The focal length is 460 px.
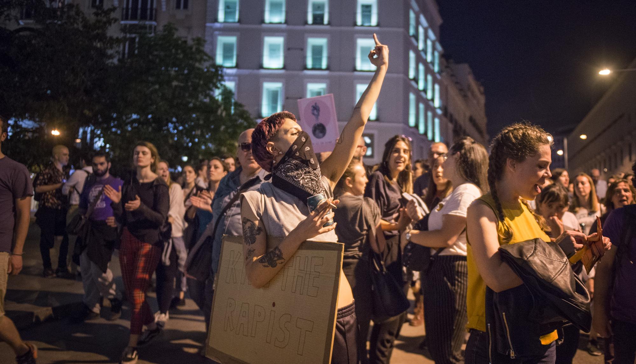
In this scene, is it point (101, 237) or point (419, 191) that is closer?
point (101, 237)

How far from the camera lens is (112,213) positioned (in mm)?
6281

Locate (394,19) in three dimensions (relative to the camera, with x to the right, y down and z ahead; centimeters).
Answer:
(550, -1159, 3294)

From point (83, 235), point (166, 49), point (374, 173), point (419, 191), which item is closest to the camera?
point (374, 173)

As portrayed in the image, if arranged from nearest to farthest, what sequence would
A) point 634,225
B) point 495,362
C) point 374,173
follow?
point 495,362, point 634,225, point 374,173

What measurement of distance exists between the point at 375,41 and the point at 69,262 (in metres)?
8.39

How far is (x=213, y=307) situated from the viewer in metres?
2.33

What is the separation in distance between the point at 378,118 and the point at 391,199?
93.8 feet

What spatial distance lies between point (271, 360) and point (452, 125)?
48.2m

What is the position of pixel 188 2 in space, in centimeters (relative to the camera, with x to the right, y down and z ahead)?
(-913, -1266, 3241)

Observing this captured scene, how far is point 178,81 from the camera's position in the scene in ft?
74.6

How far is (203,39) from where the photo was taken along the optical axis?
23234 mm

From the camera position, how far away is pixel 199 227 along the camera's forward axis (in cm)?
514

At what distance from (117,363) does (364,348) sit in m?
2.62

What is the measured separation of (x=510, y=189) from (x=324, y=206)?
99 centimetres

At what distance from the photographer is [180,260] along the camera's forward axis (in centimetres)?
622

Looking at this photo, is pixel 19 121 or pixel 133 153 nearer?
pixel 133 153

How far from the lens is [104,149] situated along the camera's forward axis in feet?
55.3

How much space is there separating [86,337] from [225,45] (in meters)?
30.1

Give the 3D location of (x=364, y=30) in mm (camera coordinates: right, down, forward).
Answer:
(3304, -10712, 32625)

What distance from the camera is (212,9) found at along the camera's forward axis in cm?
3247

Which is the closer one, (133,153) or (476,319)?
(476,319)

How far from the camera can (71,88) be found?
10.3 m
